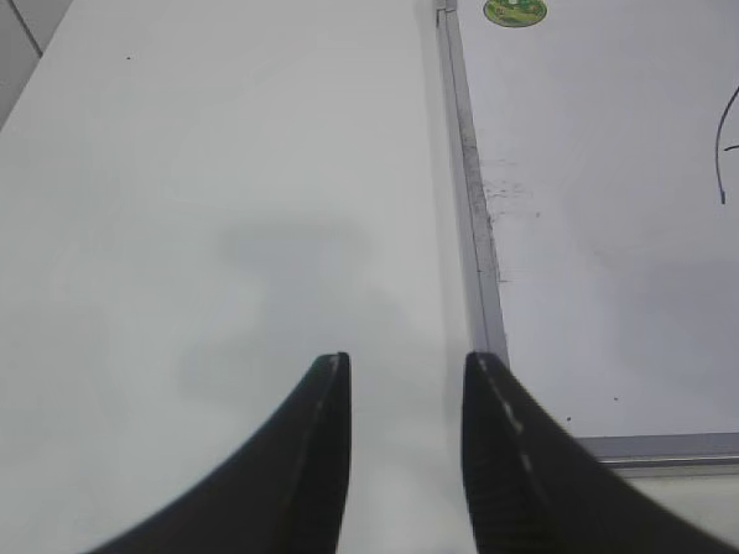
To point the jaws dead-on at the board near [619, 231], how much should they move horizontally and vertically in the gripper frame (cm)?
13.7 cm right, 6.0 cm down.
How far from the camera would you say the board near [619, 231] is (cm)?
Around 38.6 cm.
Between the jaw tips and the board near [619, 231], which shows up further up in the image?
The board near [619, 231].
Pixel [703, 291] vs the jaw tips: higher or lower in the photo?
Higher.
